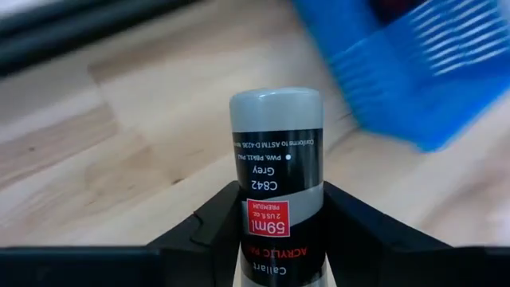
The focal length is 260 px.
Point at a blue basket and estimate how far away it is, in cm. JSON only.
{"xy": [420, 68], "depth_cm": 21.8}
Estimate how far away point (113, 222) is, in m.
0.156
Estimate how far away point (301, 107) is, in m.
0.078
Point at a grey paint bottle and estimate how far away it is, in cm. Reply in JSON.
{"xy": [276, 115], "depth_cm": 7.7}
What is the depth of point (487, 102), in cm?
16.4
